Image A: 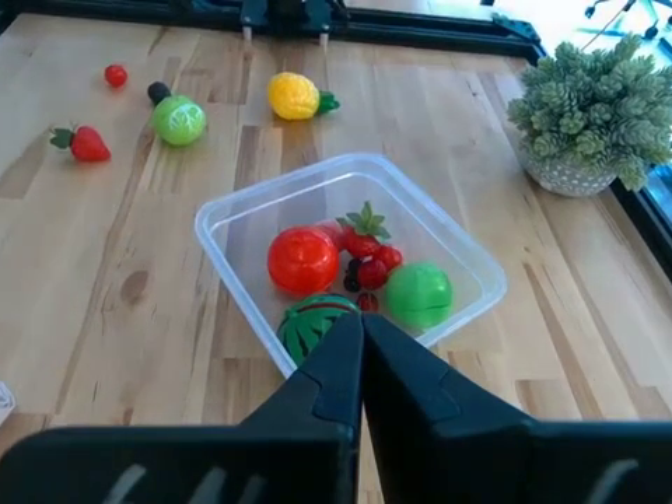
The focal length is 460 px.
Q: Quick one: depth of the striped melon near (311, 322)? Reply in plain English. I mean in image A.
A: The striped melon near (311, 322) is at a depth of 293 millimeters.
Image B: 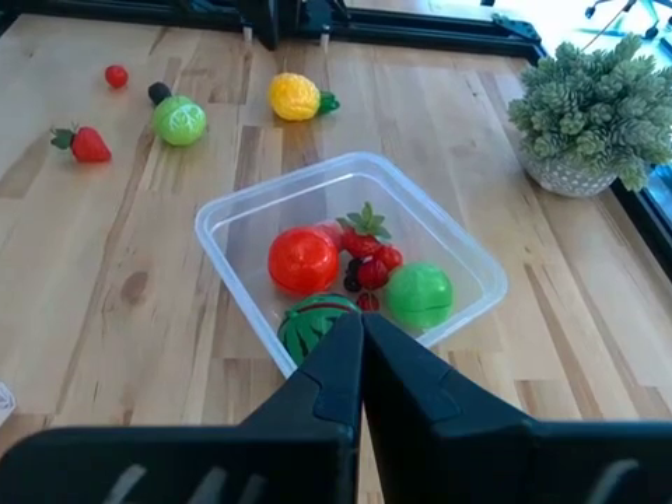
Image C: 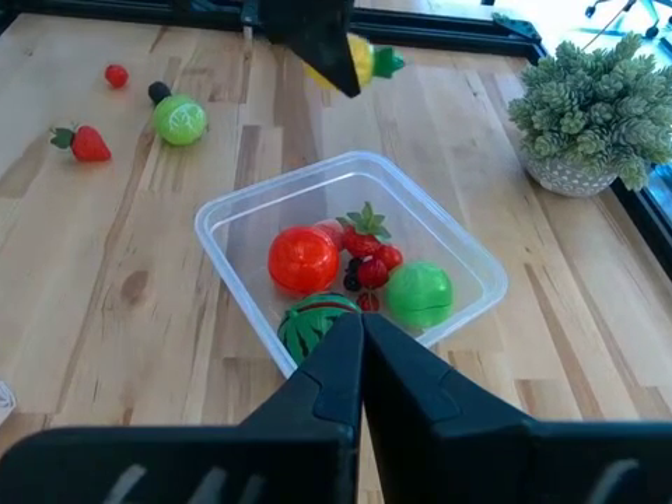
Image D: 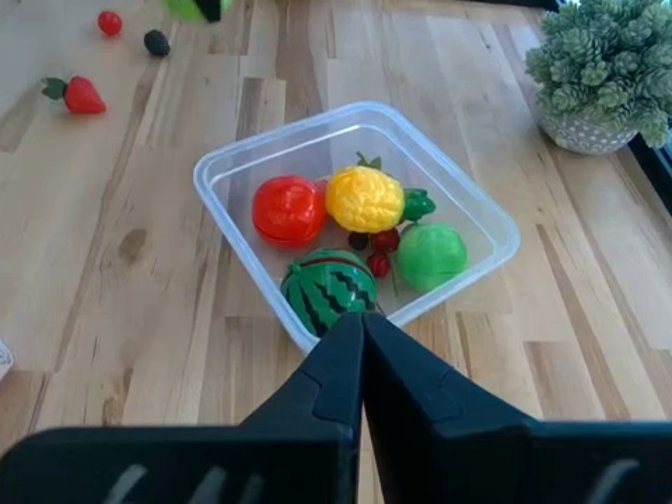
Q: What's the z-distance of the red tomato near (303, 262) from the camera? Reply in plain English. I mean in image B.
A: Seen from the camera, the red tomato near (303, 262) lies at a depth of 349 millimeters.
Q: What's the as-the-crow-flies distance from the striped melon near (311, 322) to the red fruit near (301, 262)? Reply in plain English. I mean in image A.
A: Between the striped melon near (311, 322) and the red fruit near (301, 262), the distance is 68 millimeters.
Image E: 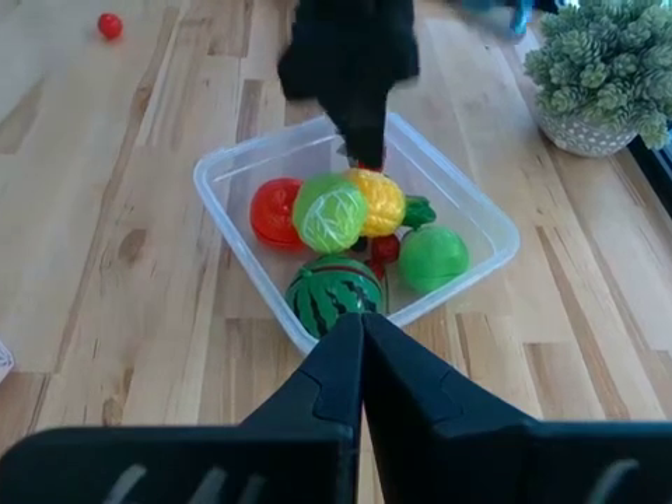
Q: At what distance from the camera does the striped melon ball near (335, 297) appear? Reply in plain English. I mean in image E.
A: The z-distance from the camera to the striped melon ball near (335, 297) is 273 millimeters.
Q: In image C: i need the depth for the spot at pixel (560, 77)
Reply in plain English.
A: The camera sees the spot at pixel (560, 77) at a depth of 458 millimeters.
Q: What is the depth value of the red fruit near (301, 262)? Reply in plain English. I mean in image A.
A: The distance between the lens and the red fruit near (301, 262) is 349 millimeters.
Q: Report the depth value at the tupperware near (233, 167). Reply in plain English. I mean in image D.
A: The estimated depth of the tupperware near (233, 167) from the camera is 338 millimeters.
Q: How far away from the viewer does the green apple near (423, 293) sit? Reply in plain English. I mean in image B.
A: The scene depth at the green apple near (423, 293) is 342 millimeters.
